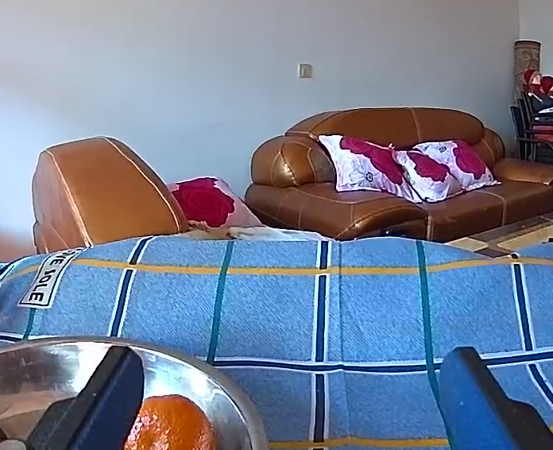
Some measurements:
lens-to-bowl @ <247, 441> distance:
0.2 meters
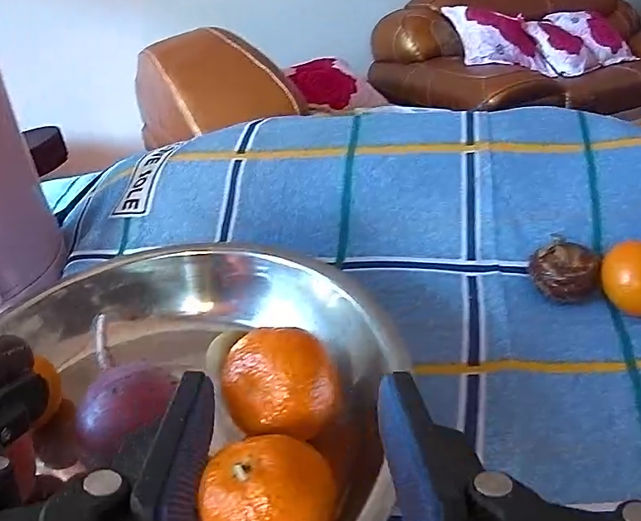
lens-to-point at <522, 116> distance:
0.3 meters
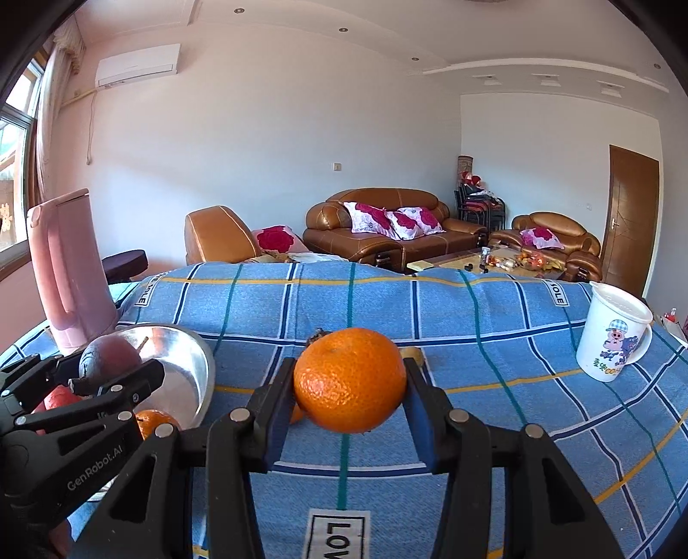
lens-to-point at <258, 93> distance:
1.9 meters
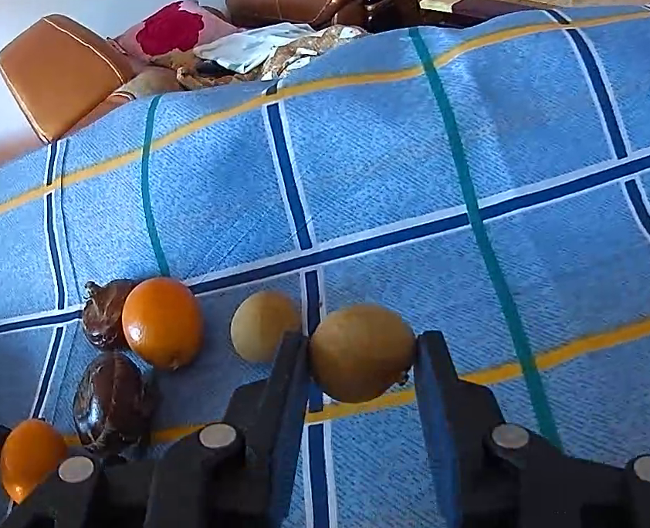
lens-to-yellow-brown fruit @ <361, 351> distance:
0.1 meters
